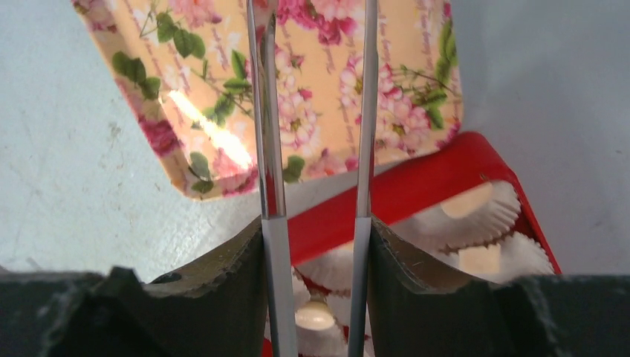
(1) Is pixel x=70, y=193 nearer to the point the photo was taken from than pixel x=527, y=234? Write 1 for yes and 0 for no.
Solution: 0
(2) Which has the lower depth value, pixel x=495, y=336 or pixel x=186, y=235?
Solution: pixel x=495, y=336
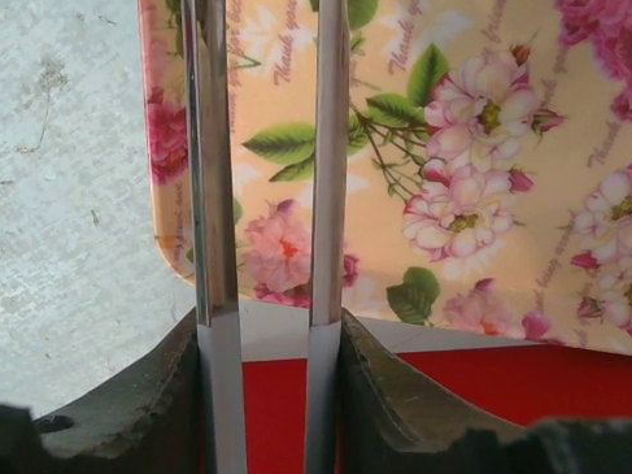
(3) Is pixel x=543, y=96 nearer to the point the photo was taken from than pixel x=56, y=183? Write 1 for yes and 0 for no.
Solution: 1
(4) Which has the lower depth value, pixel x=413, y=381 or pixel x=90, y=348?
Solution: pixel x=413, y=381
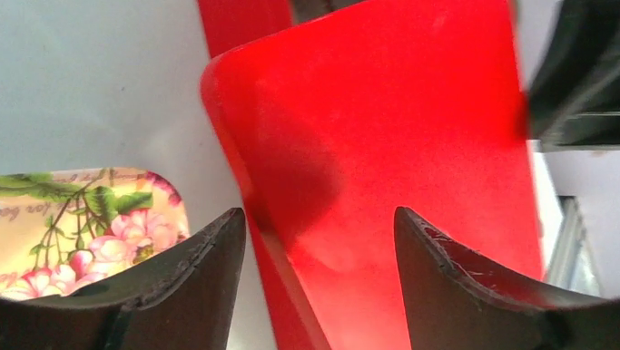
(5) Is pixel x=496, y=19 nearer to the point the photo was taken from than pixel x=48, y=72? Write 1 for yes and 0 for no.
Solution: 0
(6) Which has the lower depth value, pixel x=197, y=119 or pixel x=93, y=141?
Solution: pixel x=93, y=141
